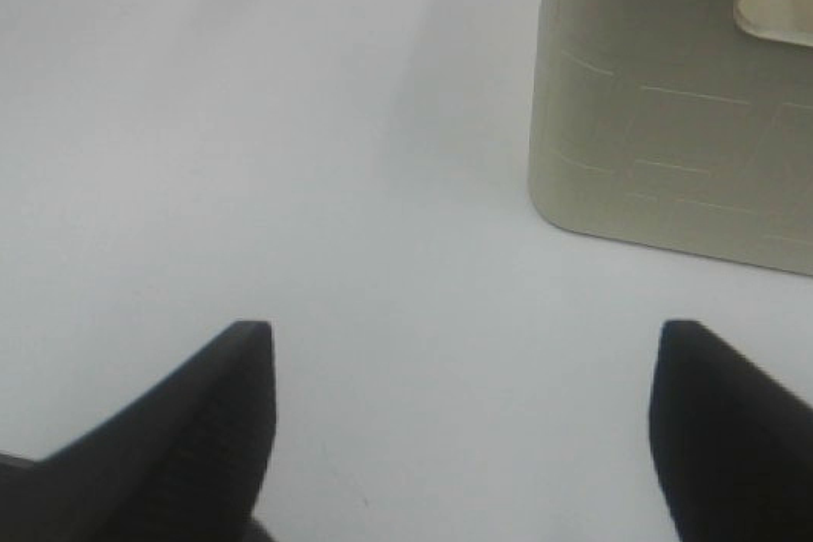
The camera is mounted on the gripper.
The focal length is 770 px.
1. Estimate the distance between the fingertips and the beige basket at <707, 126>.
The gap from the gripper tips to the beige basket at <707, 126> is around 227 mm.
